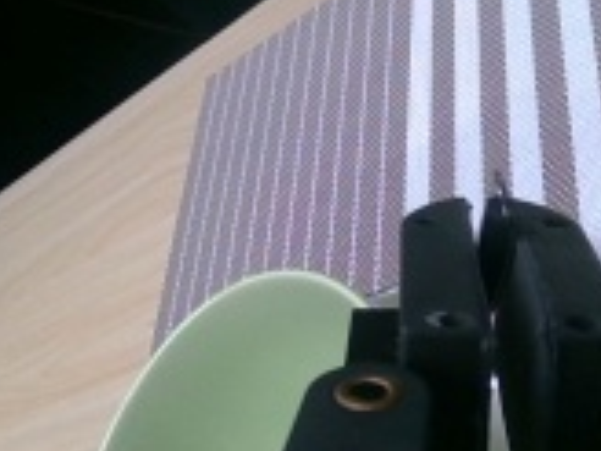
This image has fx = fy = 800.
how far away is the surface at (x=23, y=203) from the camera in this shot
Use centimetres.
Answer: about 59.2 centimetres
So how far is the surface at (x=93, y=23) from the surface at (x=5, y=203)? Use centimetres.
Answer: about 111.8 centimetres
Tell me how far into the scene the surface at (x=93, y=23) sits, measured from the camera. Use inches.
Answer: about 65.2 inches
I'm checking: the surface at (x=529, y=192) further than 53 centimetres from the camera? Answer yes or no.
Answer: no
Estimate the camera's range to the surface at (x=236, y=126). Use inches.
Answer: about 15.9 inches
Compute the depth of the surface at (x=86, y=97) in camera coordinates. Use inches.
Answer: about 68.8 inches
